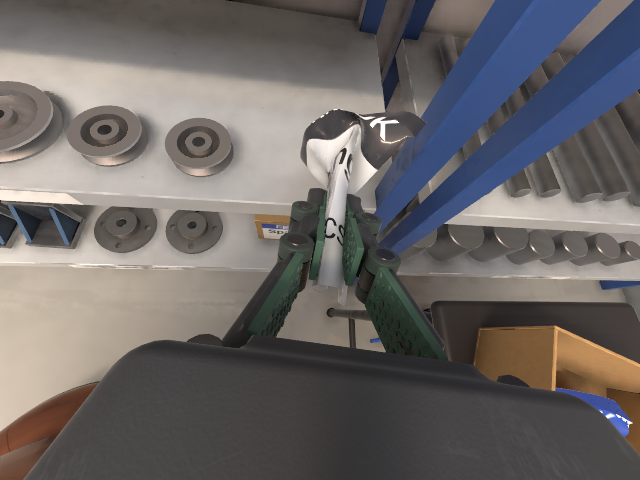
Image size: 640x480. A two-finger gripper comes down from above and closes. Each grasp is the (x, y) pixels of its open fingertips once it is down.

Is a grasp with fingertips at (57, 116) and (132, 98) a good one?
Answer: No

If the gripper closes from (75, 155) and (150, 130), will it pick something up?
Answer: Yes

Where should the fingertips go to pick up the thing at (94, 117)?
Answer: [[76, 156], [145, 123]]

